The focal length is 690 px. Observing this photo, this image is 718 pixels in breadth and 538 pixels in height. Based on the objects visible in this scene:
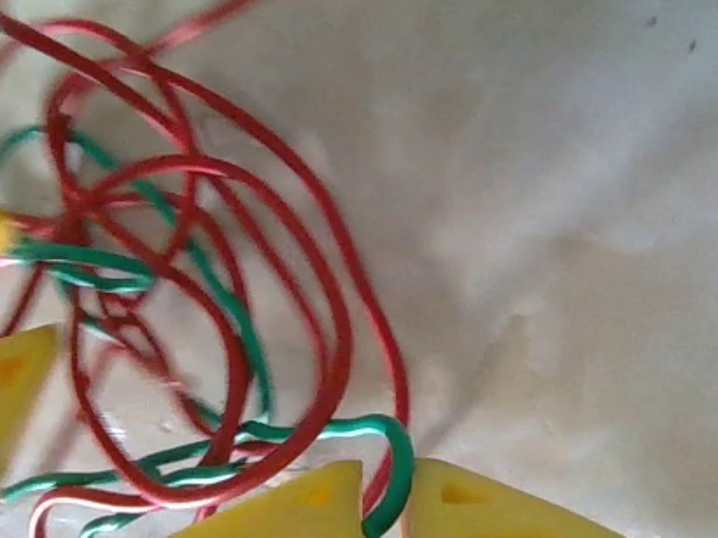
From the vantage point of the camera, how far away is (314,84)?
0.141 m

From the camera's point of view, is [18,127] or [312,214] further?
[18,127]

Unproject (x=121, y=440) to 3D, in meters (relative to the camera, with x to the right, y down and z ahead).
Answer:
(-0.057, 0.041, 0.169)

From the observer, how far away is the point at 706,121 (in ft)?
0.380

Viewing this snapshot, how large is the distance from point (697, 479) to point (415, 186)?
74 millimetres

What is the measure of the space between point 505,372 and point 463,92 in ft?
0.179

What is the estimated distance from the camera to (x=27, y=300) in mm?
171

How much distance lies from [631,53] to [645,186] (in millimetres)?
24

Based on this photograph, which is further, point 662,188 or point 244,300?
point 244,300

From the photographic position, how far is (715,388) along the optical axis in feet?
0.394

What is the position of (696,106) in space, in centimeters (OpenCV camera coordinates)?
(5.8, -2.8, 11.6)

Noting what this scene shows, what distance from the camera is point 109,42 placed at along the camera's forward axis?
15.6cm

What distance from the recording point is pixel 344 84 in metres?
0.138

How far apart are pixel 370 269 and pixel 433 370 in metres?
0.024

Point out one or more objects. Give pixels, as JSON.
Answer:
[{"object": "green cable", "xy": [405, 461]}]

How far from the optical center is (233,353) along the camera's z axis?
0.136 metres

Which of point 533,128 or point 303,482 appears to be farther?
point 533,128

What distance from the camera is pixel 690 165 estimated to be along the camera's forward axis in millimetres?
118
